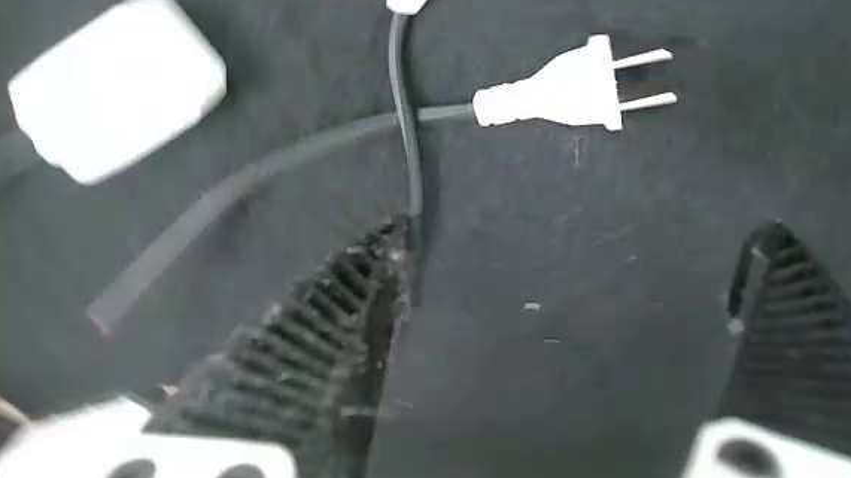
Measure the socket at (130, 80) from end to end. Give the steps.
Physical size ≈ 5.4 cm
Opposite edges: (34, 145), (202, 33)
Apparent size = √((202 - 34)² + (145 - 33)²) = 202 px
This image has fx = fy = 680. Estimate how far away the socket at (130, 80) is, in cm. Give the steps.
Depth = focal length · physical size / apparent size = 680 · 5.4 / 202 = 18.2 cm
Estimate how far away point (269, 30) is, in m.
0.18
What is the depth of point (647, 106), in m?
0.19
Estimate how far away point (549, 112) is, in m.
0.19
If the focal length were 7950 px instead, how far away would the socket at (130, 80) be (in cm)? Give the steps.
Depth = focal length · physical size / apparent size = 7950 · 5.4 / 202 = 212.5 cm
